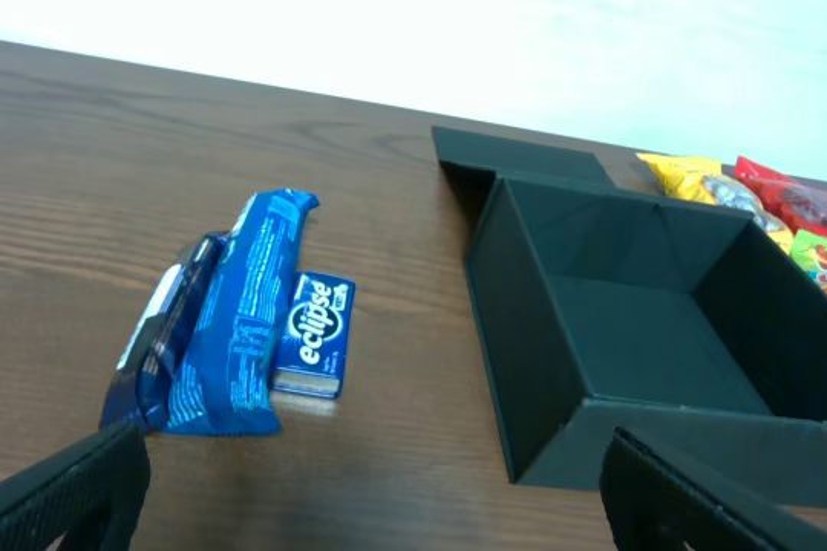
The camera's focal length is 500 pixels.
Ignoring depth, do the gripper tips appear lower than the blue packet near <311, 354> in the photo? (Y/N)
Y.
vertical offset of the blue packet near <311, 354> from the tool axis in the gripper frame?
Down: 8.5cm.
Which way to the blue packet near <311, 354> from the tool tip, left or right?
Left.
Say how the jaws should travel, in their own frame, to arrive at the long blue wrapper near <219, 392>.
Left: 7.0cm, then down: 8.0cm, then forward: 11.4cm.
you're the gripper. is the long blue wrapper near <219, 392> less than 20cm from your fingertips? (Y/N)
Y.
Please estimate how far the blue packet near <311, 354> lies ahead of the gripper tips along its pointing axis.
15.3cm.
